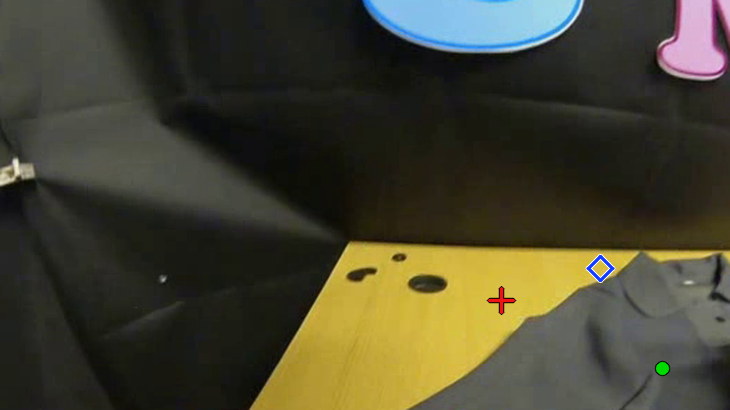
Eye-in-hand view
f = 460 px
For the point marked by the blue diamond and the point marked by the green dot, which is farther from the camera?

the point marked by the blue diamond

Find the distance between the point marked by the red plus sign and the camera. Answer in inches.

21.0 inches

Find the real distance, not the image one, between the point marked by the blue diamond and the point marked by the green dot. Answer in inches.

11.3 inches

